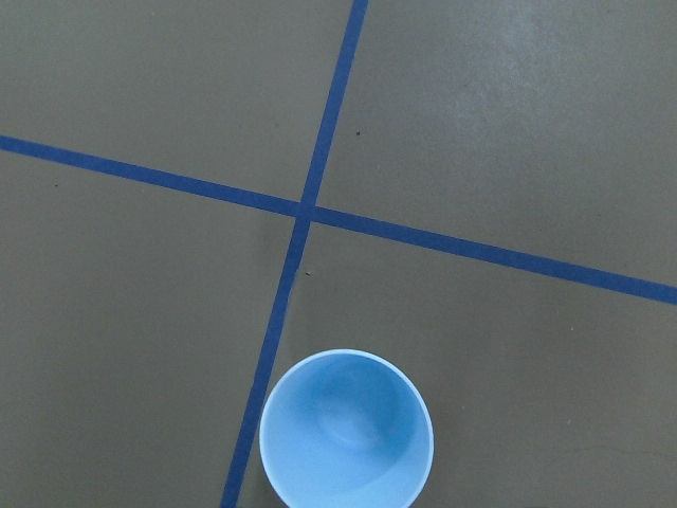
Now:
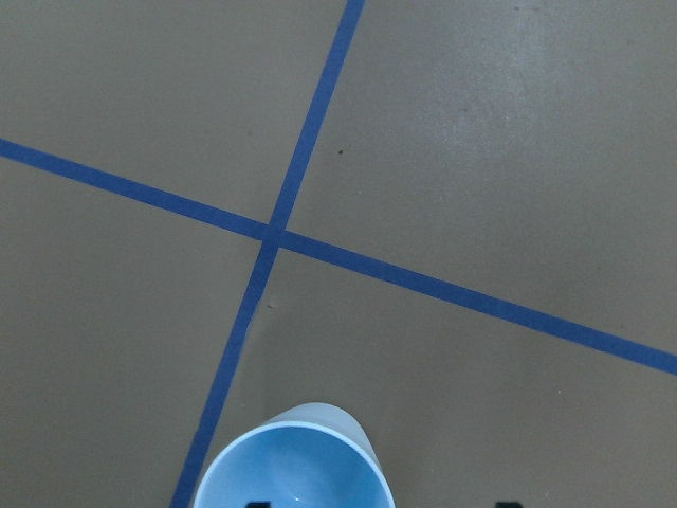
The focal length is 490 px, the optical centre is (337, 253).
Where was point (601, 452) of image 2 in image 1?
[615, 378]
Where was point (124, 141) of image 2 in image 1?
[168, 141]
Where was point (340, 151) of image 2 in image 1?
[357, 133]
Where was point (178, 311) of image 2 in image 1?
[227, 285]
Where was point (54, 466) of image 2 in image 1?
[130, 428]
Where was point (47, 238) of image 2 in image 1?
[108, 232]
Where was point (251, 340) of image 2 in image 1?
[293, 305]
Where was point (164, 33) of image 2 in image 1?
[195, 45]
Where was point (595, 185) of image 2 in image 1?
[588, 141]
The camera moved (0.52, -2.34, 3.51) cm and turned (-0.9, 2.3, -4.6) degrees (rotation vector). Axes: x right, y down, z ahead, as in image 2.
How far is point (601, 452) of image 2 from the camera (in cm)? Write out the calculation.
Same point in image 1: (615, 378)
Lens distortion: small
Corrected for the turn = (615, 378) rotated by (0.9, -2.3, 4.6) degrees = (578, 388)
Disparity in y = 388 − 452 = -64 px
Pixels from centre = 388 − 253 = 135 px
Depth = (focal length × move down − pixels from centre × move ahead) ÷ disparity = (490 × (-2.34) − 135 × 3.51) ÷ (-64) = (-1146.6 − 473.85) ÷ (-64) = -1620.45 ÷ (-64) = 25.3 cm
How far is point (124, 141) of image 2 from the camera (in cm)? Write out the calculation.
Same point in image 1: (168, 141)
Lens distortion: small
Corrected for the turn = (168, 141) rotated by (0.9, -2.3, 4.6) degrees = (155, 117)
Disparity in x = 155 − 124 = 31 px
Pixels from centre = 155 − 337 = -182 px
Depth = (focal length × move right − pixels from centre × move ahead) ÷ disparity = (490 × 0.52 − (-182) × 3.51) ÷ 31 = (254.8 − (-638.82)) ÷ 31 = 893.62 ÷ 31 = 28.8 cm
